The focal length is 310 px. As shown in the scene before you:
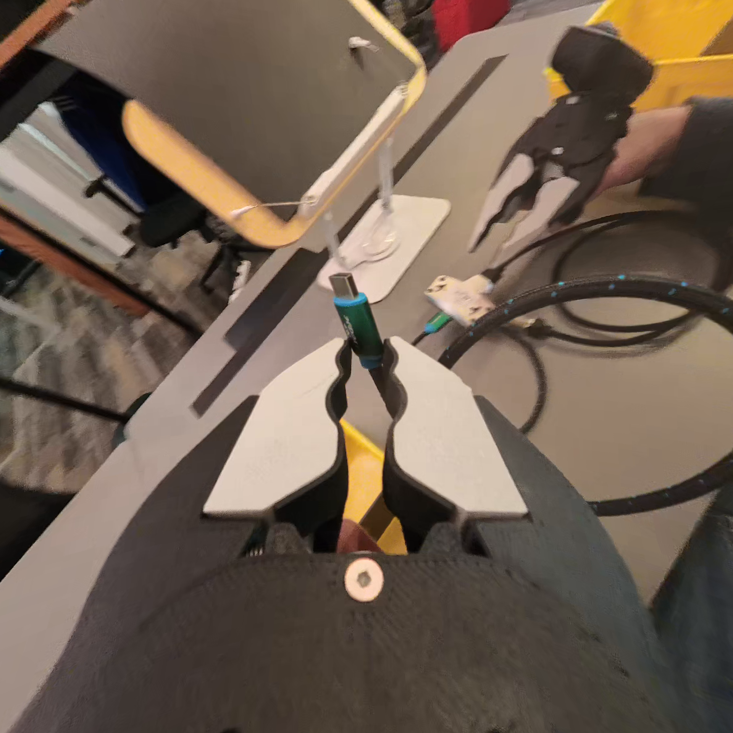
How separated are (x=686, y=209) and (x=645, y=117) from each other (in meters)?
0.131

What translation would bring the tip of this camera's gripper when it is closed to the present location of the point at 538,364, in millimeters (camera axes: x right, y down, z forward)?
(189, 9, 196)

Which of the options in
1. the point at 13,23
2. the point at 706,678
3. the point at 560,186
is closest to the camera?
the point at 706,678

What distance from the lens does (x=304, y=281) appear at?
1.971ft

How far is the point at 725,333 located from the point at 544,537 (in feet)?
1.245

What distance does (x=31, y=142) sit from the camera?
282.3cm

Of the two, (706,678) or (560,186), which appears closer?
(706,678)

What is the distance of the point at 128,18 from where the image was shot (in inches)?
14.60

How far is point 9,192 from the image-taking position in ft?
8.800

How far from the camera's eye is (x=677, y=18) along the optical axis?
16.57 inches

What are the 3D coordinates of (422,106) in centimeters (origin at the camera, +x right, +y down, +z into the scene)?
(12.8, -59.2, 70.0)

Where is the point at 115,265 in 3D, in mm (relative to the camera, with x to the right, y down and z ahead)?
(-2737, -1099, 3358)

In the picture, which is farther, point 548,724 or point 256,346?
point 256,346

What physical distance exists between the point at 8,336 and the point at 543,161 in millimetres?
6004

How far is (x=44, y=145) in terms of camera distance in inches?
113.46

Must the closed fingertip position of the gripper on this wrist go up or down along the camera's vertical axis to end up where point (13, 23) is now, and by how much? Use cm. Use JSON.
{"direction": "up", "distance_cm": 115.0}

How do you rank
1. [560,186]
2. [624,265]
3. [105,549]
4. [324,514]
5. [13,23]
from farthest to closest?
[13,23] → [105,549] → [624,265] → [560,186] → [324,514]

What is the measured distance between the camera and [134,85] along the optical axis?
1.155 feet

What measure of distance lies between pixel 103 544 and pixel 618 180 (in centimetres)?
87.9

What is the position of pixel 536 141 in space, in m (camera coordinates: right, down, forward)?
(0.169, -0.224, 0.306)

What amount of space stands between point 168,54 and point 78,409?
169.2 centimetres

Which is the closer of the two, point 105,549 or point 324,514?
point 324,514

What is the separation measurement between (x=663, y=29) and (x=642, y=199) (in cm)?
28.8

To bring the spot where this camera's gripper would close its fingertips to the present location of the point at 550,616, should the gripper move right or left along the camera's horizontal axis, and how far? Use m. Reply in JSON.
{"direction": "right", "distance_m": 0.027}

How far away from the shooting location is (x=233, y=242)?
1.921 metres

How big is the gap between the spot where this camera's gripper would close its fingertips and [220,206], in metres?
0.332

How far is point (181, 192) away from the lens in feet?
5.486
